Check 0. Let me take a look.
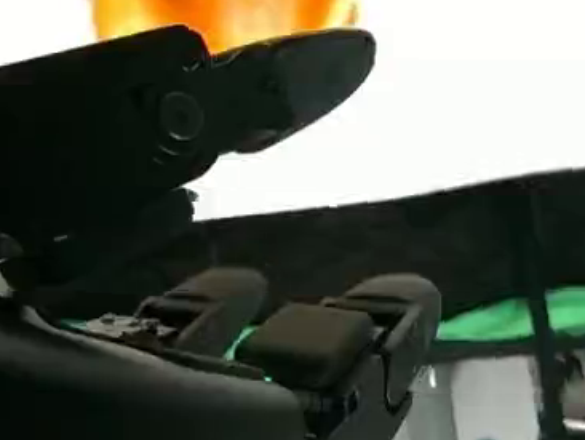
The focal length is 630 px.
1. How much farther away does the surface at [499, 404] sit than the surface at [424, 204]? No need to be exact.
49 centimetres.
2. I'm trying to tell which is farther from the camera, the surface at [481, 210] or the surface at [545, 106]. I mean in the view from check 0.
The surface at [481, 210].
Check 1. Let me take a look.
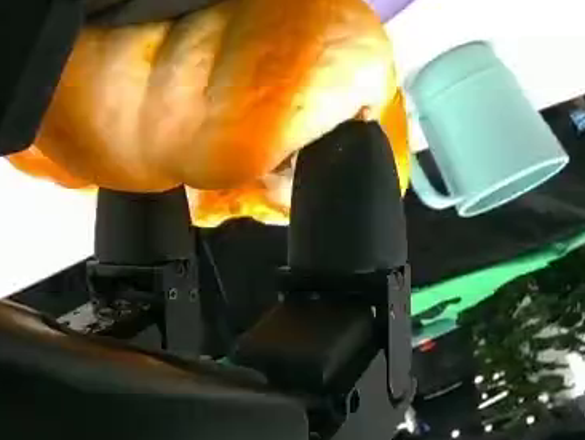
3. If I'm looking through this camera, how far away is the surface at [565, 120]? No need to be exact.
102 centimetres.
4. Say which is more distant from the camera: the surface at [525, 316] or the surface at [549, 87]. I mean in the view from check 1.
The surface at [525, 316].
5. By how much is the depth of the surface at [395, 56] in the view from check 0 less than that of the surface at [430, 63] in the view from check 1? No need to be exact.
8 centimetres.
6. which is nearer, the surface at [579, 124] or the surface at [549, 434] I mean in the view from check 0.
The surface at [579, 124].
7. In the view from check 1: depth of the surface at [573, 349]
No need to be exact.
398 centimetres.
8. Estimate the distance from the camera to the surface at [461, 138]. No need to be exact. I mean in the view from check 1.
40 centimetres.
